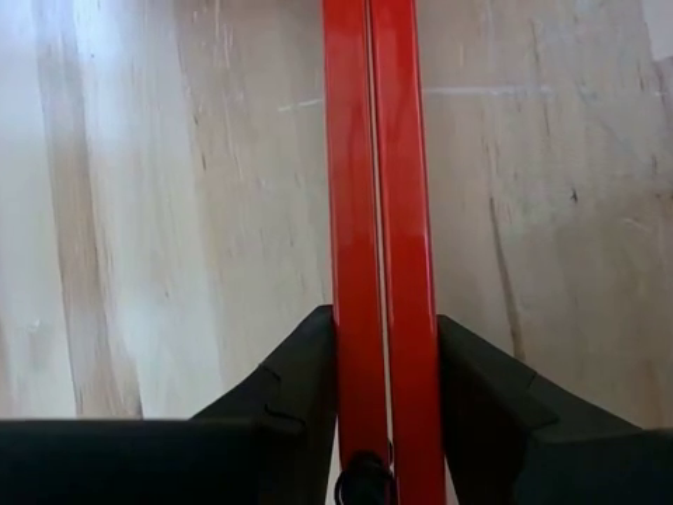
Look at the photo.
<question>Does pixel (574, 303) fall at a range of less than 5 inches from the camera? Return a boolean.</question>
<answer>True</answer>
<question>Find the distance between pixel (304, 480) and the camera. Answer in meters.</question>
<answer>0.064 meters</answer>
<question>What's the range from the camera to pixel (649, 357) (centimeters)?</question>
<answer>9.3 centimeters</answer>
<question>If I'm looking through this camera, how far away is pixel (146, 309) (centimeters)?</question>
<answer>17.5 centimeters</answer>
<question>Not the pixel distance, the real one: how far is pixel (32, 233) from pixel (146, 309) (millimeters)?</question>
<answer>89 millimeters</answer>
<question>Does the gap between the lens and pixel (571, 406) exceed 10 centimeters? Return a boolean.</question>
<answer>False</answer>
